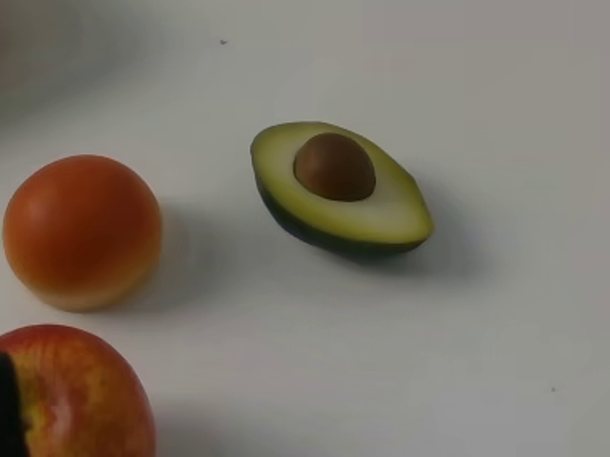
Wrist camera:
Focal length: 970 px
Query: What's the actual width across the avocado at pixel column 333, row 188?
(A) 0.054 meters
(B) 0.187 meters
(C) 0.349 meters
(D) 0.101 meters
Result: (A)
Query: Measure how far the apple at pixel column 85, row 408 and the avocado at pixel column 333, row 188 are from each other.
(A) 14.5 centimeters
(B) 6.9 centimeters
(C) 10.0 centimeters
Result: (A)
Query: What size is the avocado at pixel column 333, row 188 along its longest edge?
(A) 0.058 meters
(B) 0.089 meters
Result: (B)
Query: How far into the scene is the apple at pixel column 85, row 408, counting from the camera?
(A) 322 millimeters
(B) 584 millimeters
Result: (A)
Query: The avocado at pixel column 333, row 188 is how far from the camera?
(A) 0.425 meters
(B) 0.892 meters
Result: (A)
